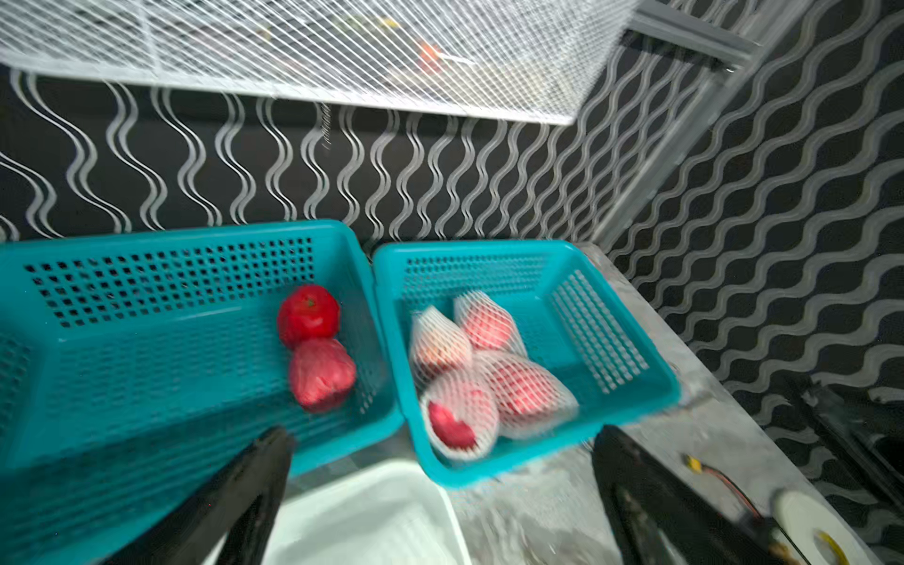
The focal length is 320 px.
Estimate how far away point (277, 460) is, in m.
0.089
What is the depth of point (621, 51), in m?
0.443
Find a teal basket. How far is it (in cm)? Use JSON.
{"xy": [585, 338], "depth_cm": 49.9}
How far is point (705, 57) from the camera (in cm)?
51.2
